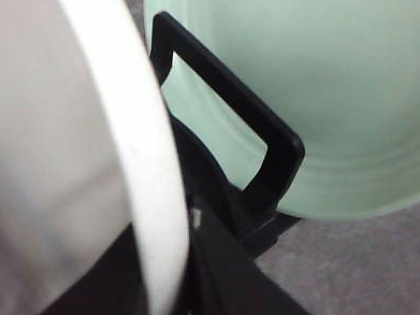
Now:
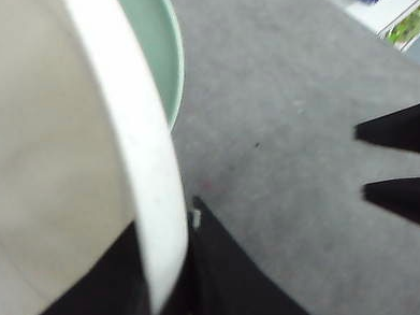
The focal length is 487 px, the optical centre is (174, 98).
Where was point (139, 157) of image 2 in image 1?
moved
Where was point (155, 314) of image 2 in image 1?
on the gripper
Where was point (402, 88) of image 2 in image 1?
out of view
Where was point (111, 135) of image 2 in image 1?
moved
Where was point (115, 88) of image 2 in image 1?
moved
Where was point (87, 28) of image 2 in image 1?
moved
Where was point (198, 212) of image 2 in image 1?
on the gripper
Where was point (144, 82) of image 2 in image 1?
moved
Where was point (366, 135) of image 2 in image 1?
out of view
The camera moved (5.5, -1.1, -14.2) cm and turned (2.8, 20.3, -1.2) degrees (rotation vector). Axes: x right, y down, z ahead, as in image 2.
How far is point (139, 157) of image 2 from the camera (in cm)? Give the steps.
In image 1: it moved, so can't triangulate
Depth by eye ≈ 8.1 cm
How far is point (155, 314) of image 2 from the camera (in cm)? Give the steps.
In image 1: it moves with the camera, so can't triangulate
Depth by eye ≈ 8.8 cm
